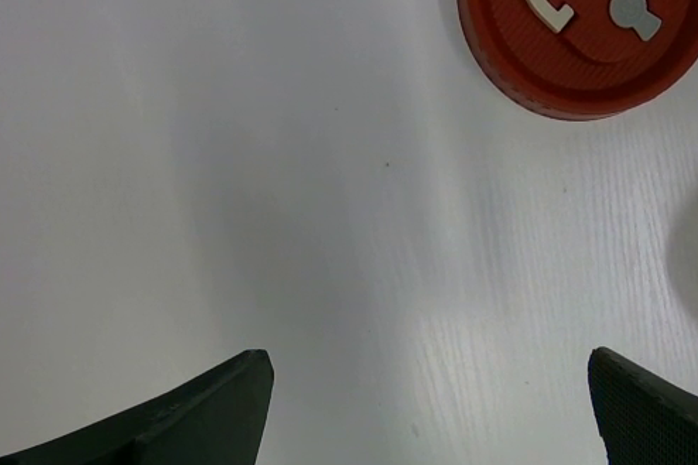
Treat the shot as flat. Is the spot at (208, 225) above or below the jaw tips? above
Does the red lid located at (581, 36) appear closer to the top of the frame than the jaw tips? yes
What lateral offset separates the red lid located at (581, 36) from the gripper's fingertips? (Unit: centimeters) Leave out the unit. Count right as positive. 6.7
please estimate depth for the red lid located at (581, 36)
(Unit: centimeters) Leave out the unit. 23.7
